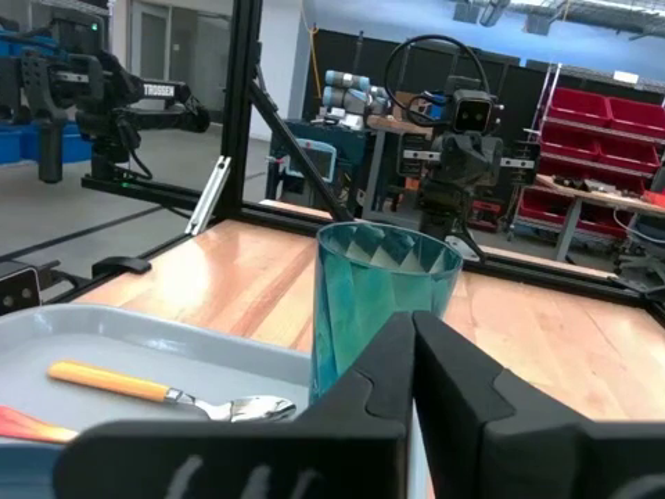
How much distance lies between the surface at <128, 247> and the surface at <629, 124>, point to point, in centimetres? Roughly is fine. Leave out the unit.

369

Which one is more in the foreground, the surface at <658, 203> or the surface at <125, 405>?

surface at <125, 405>

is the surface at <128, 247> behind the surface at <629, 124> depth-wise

No

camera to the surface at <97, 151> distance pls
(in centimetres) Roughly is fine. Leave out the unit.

80

